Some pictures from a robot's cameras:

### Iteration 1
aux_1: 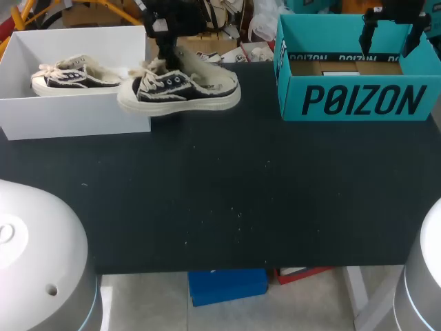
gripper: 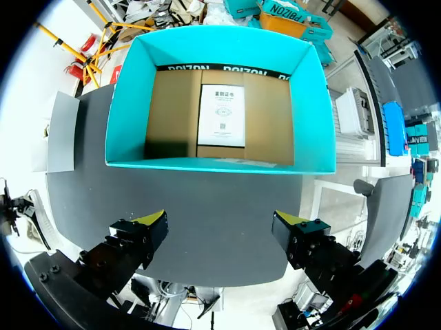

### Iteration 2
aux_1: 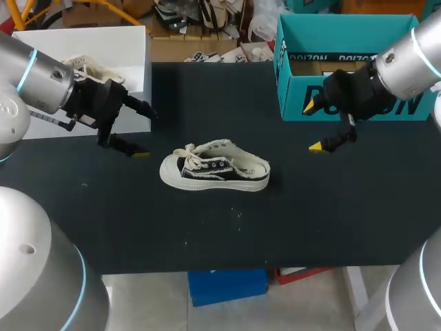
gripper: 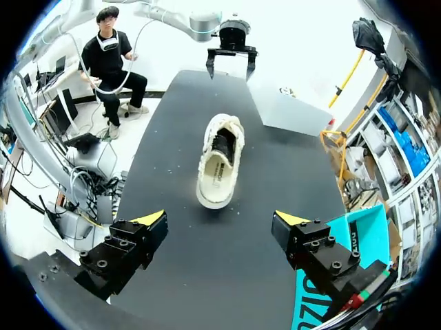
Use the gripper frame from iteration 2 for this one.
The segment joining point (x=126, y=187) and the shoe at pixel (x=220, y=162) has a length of 223mm.
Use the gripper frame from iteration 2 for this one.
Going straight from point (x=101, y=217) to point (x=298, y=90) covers 1471mm.
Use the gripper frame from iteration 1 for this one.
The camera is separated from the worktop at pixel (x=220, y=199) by 350mm.
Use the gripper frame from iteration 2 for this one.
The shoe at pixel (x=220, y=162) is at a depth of 302mm.
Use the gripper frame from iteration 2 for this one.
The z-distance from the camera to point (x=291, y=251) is 72mm.
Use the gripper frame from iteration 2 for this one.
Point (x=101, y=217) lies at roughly 685mm from the camera.
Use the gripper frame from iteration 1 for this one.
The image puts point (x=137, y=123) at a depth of 290mm.
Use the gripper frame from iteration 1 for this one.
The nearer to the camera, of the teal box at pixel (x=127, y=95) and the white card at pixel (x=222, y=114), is the teal box.
